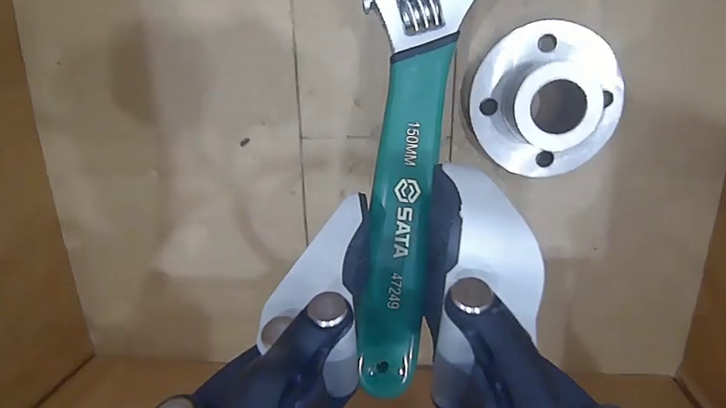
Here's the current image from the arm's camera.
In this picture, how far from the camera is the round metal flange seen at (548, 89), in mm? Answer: 146 mm
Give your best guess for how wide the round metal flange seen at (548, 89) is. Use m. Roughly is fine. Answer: 0.06 m
